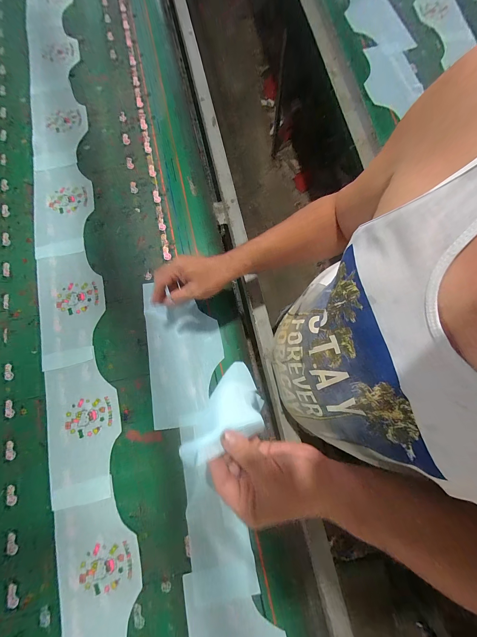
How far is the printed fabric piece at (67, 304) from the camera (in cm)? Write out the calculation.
Opposite edges: (69, 254), (75, 364)
Real span: about 23.8 cm
Apparent span = sqrt((75 - 69)^2 + (364 - 254)^2) = 110 px
Focal length: about 250 px
Distance = focal length * real span / apparent span = 250 * 23.8 / 110 = 54.1 cm
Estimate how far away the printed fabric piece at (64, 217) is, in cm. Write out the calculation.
Opposite edges: (64, 166), (64, 254)
Real span: about 20.8 cm
Apparent span = 254 - 166 = 88 px
Distance = focal length * real span / apparent span = 250 * 20.8 / 88 = 59.1 cm
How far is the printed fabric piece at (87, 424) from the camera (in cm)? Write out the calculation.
Opposite edges: (79, 363), (86, 504)
Real span: about 27.3 cm
Apparent span = sqrt((86 - 79)^2 + (504 - 363)^2) = 141 px
Distance = focal length * real span / apparent span = 250 * 27.3 / 141 = 48.4 cm
